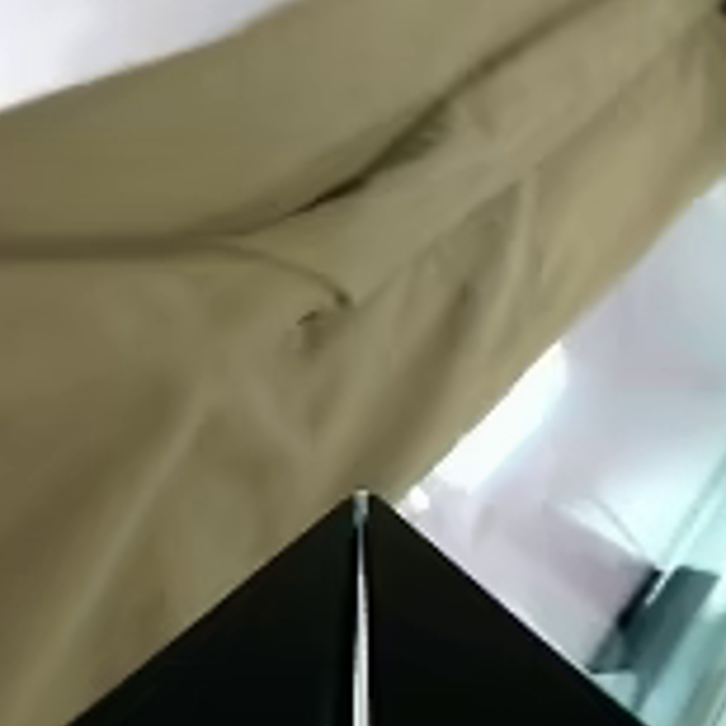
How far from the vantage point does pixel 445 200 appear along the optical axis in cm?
42.8

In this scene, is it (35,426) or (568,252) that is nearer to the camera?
(35,426)

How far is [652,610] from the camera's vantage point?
2.126ft

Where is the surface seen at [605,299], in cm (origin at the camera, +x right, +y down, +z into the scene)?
(11.8, -3.1, 55.1)

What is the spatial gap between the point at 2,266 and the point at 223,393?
8.6 cm

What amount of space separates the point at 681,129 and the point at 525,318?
0.182 metres

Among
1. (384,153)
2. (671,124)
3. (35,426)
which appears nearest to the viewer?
(35,426)

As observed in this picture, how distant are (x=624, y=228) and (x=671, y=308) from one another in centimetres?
7.7

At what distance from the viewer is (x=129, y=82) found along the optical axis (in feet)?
1.013

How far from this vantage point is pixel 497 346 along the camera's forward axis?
1.540 ft

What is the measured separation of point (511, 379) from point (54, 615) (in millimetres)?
242

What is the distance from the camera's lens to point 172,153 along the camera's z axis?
32.3cm

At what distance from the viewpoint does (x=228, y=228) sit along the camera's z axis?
345 millimetres

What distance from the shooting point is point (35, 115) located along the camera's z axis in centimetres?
28.6

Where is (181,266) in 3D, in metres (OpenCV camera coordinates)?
(-0.052, -0.028, 0.327)

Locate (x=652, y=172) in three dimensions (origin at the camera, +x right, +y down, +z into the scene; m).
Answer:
(0.147, -0.097, 0.576)

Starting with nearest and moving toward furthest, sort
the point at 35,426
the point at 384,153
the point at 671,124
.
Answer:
1. the point at 35,426
2. the point at 384,153
3. the point at 671,124

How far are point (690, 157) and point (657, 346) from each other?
10.4 cm

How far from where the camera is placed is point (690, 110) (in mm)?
605

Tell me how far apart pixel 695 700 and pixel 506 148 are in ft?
1.238

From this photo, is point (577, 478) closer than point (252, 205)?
No

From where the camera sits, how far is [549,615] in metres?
0.539

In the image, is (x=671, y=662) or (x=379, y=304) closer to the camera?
(x=379, y=304)
